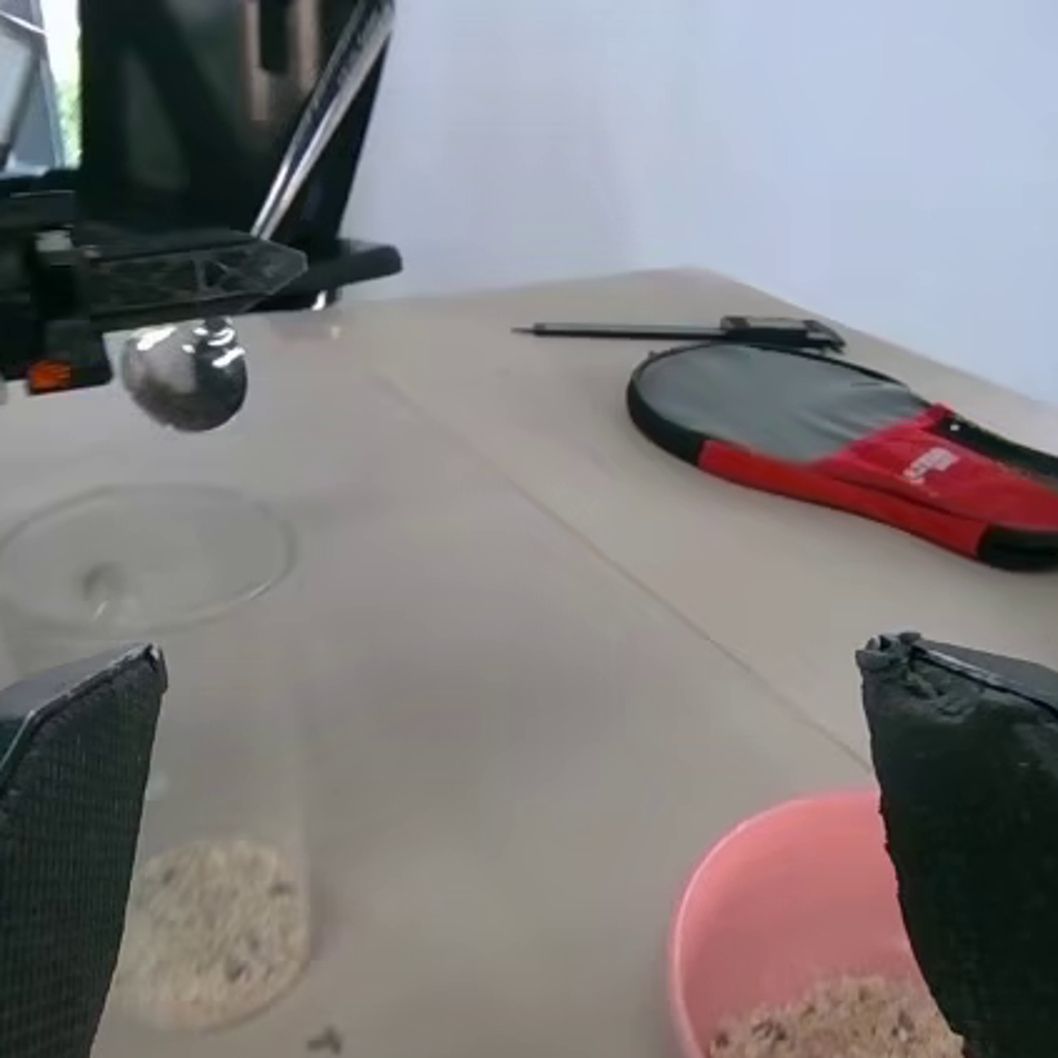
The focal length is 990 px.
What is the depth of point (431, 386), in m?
0.624
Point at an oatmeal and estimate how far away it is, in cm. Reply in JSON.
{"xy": [211, 929], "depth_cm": 26.9}
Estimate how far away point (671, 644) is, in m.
0.390
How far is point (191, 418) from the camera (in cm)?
36.1
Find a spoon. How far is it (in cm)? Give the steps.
Pixel: (186, 373)
Endpoints: (126, 388), (247, 368)
Apparent size = √((247 - 126)² + (388 - 368)²) = 123 px
Actual size ≈ 4.4 cm
Distance = focal length × actual size / apparent size = 990 × 4.4 / 123 = 35.4 cm
